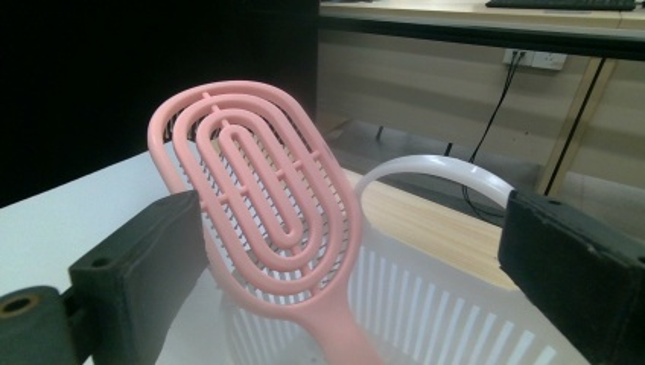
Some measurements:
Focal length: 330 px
<question>The surface at [437, 184]: less than 0.9 m from camera?</question>
<answer>No</answer>
<question>In three-dimensional space, how far apart are the surface at [277, 120] and the surface at [17, 215]?</question>
<answer>0.352 m</answer>
<question>Need to know if the surface at [131, 102] is further from the camera than the surface at [400, 339].</question>
<answer>Yes</answer>
<question>Relative to the camera, is the surface at [137, 207] farther off than the surface at [277, 120]?</question>
<answer>Yes</answer>
<question>Camera-to-surface at [201, 297] range?</question>
<answer>0.245 m</answer>
